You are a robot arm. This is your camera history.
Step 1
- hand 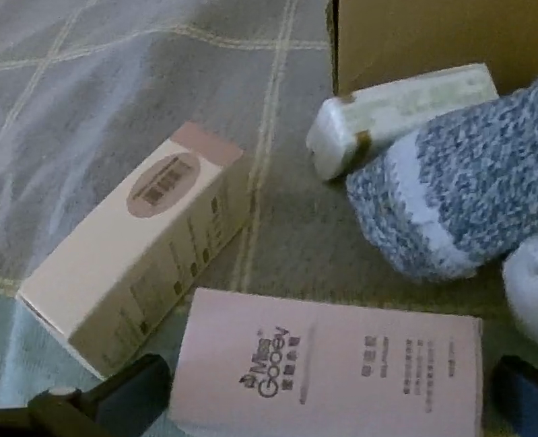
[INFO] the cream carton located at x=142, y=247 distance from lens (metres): 0.134
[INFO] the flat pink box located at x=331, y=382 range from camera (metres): 0.116
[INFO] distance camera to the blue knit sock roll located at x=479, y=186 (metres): 0.114
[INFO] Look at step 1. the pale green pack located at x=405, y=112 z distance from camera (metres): 0.157
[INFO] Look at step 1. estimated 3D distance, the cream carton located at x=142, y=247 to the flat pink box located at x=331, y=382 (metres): 0.061
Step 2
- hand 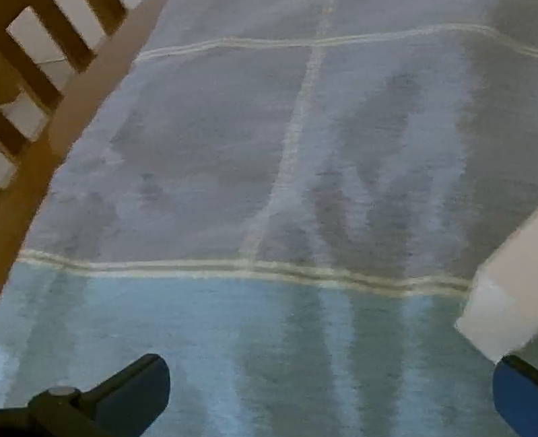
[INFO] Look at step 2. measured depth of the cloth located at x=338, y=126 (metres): 0.223
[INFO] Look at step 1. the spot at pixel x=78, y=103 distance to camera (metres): 0.234
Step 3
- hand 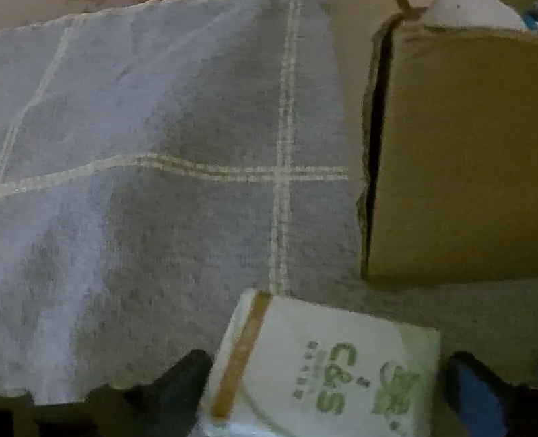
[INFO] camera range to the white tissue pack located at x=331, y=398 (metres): 0.125
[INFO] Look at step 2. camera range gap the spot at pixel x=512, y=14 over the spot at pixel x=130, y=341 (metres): 0.069
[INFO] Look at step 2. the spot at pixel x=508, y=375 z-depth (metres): 0.112
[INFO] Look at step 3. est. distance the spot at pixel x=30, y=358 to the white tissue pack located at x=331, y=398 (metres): 0.111
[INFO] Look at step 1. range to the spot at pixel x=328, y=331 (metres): 0.124
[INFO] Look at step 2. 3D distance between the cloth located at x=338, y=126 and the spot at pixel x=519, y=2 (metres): 0.156
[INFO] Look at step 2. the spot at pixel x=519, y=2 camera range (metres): 0.260
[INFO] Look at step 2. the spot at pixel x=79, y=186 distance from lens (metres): 0.235
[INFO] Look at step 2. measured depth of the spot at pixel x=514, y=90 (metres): 0.217
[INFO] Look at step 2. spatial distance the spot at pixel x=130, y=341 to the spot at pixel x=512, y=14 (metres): 0.264
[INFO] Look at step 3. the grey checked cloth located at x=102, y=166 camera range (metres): 0.208
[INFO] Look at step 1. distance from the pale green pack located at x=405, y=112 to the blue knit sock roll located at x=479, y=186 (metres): 0.050
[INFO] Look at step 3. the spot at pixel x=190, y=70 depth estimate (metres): 0.240
